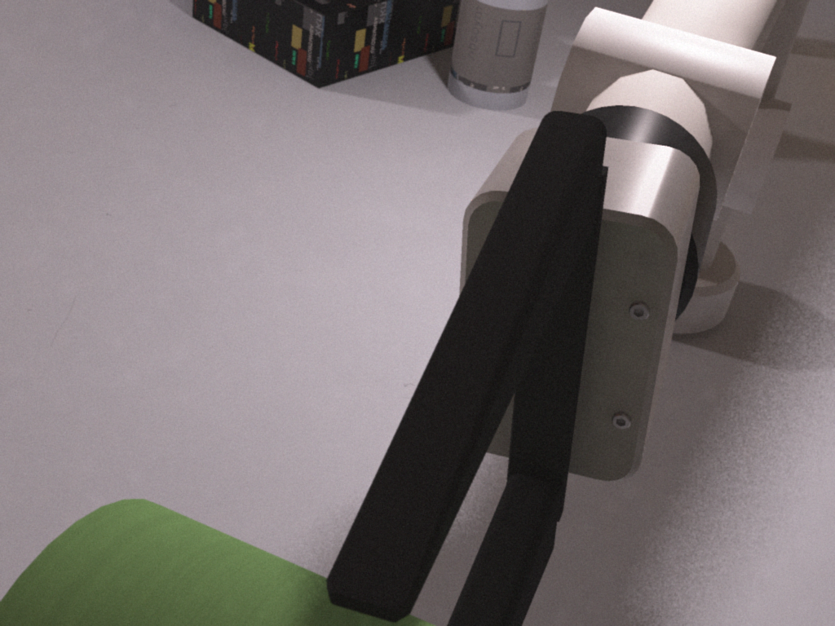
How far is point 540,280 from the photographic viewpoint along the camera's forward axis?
19.1 cm

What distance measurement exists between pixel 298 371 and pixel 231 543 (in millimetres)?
379

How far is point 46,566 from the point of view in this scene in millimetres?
152

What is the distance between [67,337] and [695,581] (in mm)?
335

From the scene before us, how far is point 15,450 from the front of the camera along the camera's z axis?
0.478m

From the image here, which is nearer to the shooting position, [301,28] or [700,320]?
[700,320]

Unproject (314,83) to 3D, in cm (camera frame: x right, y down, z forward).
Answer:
(-8.1, -18.1, 82.1)

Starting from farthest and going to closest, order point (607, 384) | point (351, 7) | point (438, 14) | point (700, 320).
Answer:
1. point (438, 14)
2. point (351, 7)
3. point (700, 320)
4. point (607, 384)

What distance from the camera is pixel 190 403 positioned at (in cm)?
51.9

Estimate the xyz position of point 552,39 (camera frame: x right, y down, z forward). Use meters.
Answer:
(0.126, -0.254, 0.971)

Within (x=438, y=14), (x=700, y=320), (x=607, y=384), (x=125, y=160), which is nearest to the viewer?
(x=607, y=384)

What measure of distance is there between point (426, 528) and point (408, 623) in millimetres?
18

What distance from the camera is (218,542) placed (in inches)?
6.63

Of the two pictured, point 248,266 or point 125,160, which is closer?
point 248,266

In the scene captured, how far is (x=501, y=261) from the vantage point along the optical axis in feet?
0.636

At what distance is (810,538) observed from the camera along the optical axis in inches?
19.76

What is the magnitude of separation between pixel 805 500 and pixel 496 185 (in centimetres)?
34.2

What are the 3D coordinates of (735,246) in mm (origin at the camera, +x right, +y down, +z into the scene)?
(217, -45, 713)

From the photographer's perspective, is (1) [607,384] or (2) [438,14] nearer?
(1) [607,384]

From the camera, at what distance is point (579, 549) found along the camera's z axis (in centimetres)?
47.6

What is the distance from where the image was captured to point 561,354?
261 millimetres

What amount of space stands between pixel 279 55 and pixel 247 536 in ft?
1.606

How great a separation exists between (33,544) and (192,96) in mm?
430
